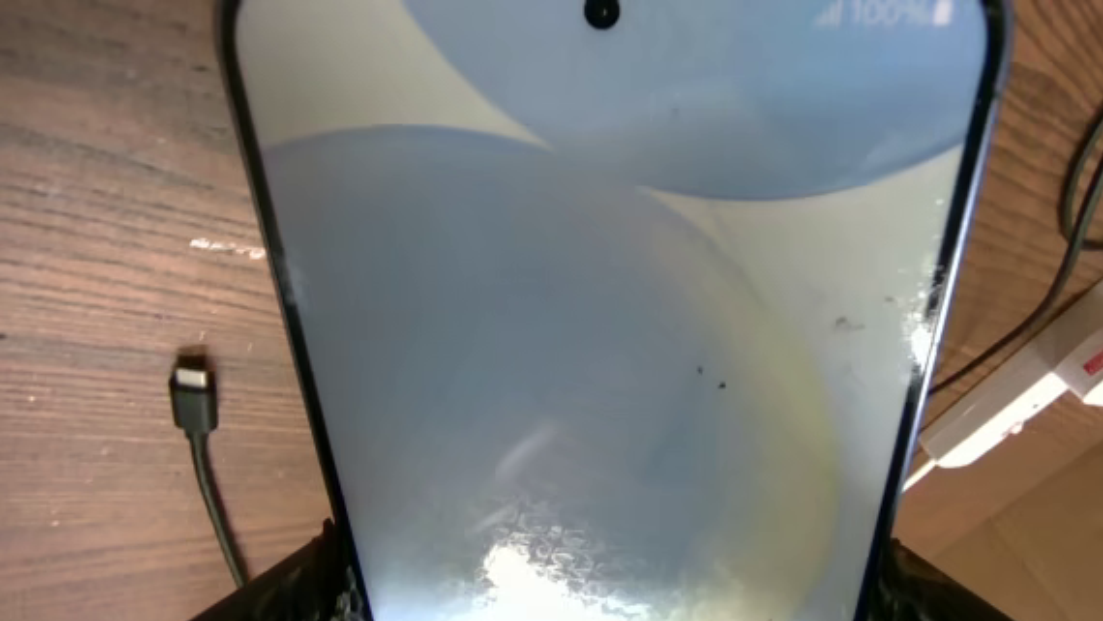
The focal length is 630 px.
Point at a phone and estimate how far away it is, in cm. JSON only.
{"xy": [612, 200], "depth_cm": 6.4}
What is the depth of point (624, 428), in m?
0.075
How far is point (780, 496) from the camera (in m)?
0.079
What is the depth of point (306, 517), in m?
0.261
